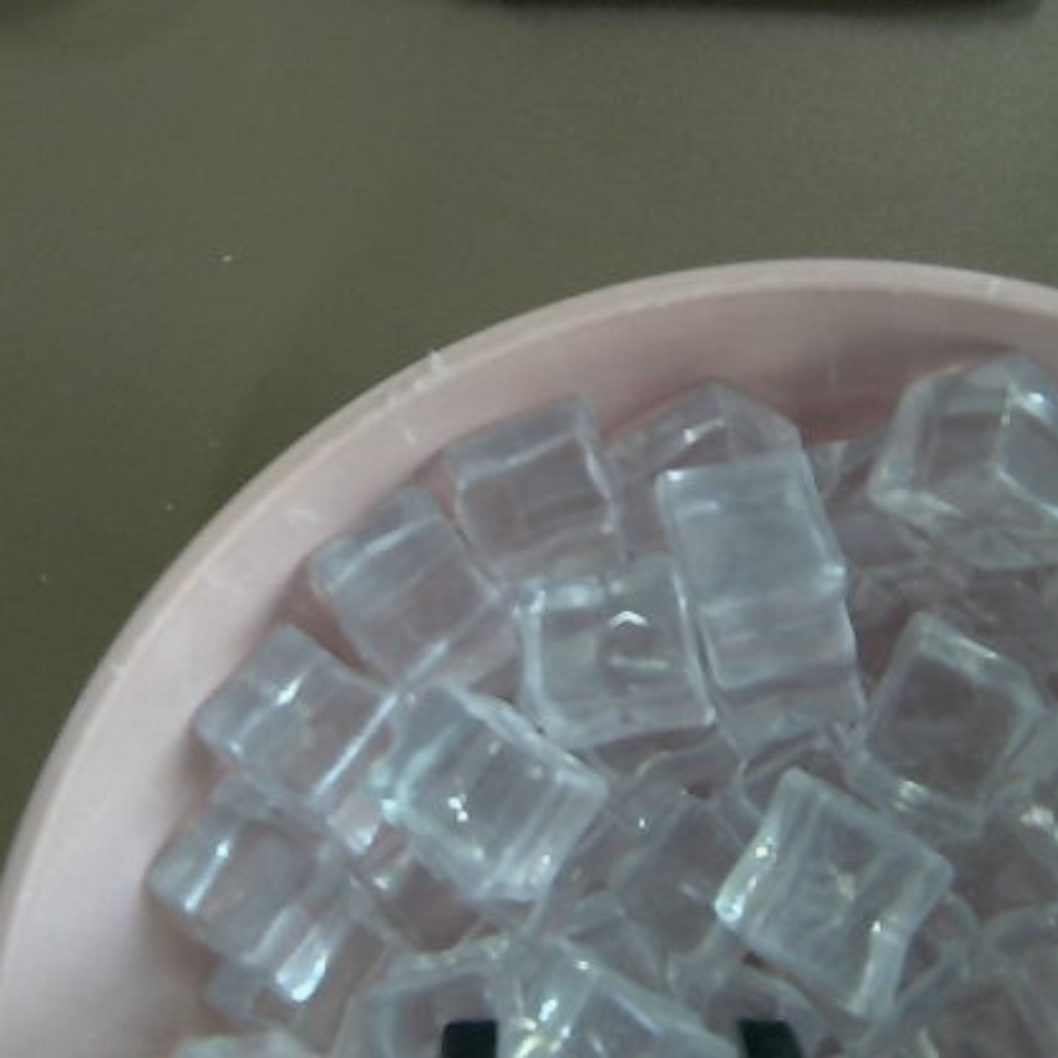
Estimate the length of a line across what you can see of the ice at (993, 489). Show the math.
True size ≈ 2.7 cm
Edge pixels: (953, 553), (1057, 387)
Size in the image = √((1057 − 953)² + (553 − 387)²) = 196 px
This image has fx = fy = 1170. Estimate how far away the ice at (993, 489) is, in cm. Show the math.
Depth = focal length × true size ÷ size in the image = 1170 × 2.7 ÷ 196 = 16.1 cm
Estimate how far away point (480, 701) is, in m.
0.163
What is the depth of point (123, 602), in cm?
24.2
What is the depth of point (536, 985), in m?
0.170
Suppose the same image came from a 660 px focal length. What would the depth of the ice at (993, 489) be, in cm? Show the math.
Depth = focal length × true size ÷ size in the image = 660 × 2.7 ÷ 196 = 9.1 cm
